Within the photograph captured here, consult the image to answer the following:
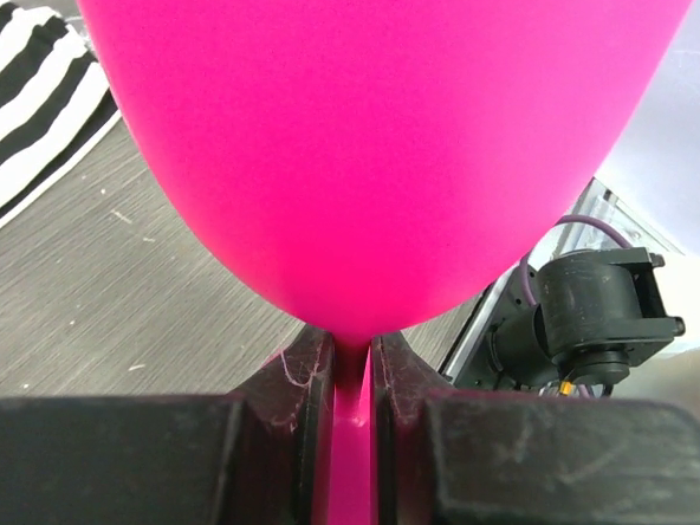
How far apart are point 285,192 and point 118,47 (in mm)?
28

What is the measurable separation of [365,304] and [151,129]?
47 mm

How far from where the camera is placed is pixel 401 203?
68 mm

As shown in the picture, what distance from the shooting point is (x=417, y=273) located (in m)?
0.080

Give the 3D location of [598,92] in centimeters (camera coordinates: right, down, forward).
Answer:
(3.3, -2.3, 6.1)

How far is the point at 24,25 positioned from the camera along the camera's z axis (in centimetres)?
36.7

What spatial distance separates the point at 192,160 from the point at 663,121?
1.943 ft

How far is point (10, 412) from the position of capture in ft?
0.111

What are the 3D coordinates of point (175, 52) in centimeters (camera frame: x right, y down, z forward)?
(-2.1, -2.6, 5.7)

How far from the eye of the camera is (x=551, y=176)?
7.0 cm

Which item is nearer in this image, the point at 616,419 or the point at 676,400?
the point at 616,419

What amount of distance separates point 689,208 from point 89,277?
0.640 meters

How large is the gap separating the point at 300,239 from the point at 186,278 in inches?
11.48

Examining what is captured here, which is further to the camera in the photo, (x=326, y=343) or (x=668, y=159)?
(x=668, y=159)

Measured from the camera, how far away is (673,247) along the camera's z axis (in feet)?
1.915

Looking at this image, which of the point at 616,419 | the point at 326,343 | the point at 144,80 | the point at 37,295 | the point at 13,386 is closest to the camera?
the point at 616,419

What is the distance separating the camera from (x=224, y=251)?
0.083m

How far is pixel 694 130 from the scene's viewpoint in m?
0.496

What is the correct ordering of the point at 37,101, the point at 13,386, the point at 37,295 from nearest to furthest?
1. the point at 13,386
2. the point at 37,295
3. the point at 37,101

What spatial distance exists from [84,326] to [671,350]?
0.384 m

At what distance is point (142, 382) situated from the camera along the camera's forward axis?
30.2cm

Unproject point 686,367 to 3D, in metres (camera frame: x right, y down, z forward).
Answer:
(0.357, 0.111, 0.481)

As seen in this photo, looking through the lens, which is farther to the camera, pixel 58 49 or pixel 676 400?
pixel 676 400
